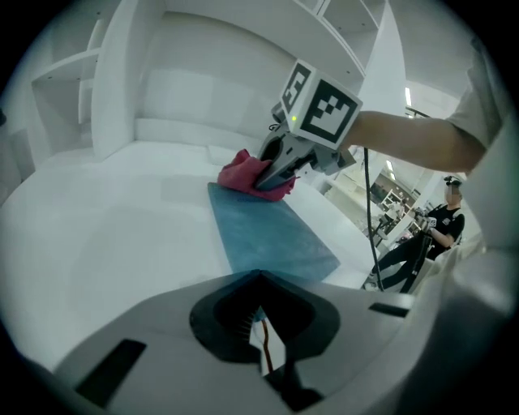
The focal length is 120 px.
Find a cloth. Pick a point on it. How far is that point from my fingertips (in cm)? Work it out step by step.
Where the fingertips would meet: at (266, 265), depth ≈ 11.0 cm
Cloth: at (244, 173), depth ≈ 18.5 cm
Forward = object depth - fingertip depth = 18.5 - 11.0 = 7.5 cm
Right of the fingertips ≈ -3.0 cm
Down from the fingertips ≈ -11.1 cm
Straight-line distance = √(forward² + right² + down²) = √(7.5² + (-3.0)² + (-11.1)²) = 13.7 cm
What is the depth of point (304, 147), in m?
0.132
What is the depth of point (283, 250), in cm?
15.4
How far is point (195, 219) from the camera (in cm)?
15.1
